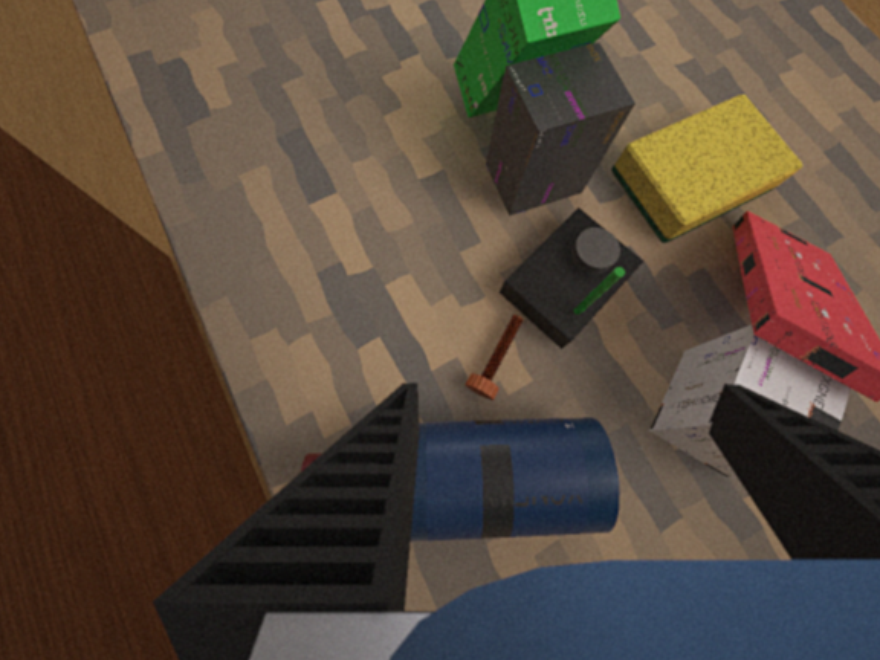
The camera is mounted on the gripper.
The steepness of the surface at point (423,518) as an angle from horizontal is 34 degrees.
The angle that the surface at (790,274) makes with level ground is 33 degrees.
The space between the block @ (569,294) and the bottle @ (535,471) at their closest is 1.8 inches.
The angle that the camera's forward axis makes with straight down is 15 degrees.
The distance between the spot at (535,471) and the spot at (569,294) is 4.5 inches.
